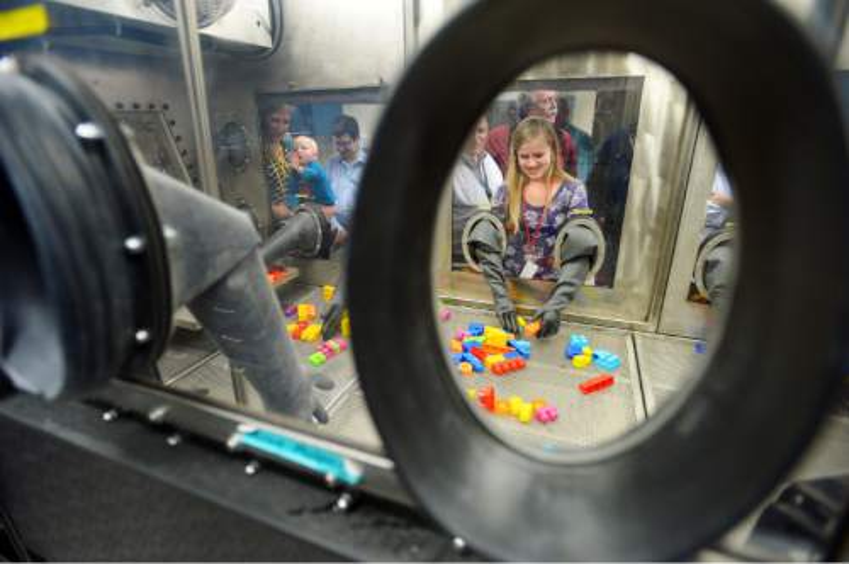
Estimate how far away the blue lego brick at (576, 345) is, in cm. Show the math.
Edges: (565, 346), (589, 346)
Actual size ≈ 9.1 cm
Apparent size = 589 - 565 = 24 px
Focal length ≈ 410 px
Distance = focal length * actual size / apparent size = 410 * 9.1 / 24 = 155.5 cm
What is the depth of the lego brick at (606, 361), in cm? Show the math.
Edges: (592, 357), (621, 364)
Actual size ≈ 11.0 cm
Apparent size = sqrt((621 - 592)^2 + (364 - 357)^2) = 30 px
Distance = focal length * actual size / apparent size = 410 * 11.0 / 30 = 150.3 cm
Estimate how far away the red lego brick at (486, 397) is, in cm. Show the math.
Edges: (489, 386), (489, 411)
Actual size ≈ 7.9 cm
Apparent size = 411 - 386 = 25 px
Distance = focal length * actual size / apparent size = 410 * 7.9 / 25 = 129.6 cm
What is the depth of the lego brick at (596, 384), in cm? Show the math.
Edges: (579, 391), (614, 376)
Actual size ≈ 12.6 cm
Apparent size = sqrt((614 - 579)^2 + (391 - 376)^2) = 38 px
Distance = focal length * actual size / apparent size = 410 * 12.6 / 38 = 135.9 cm
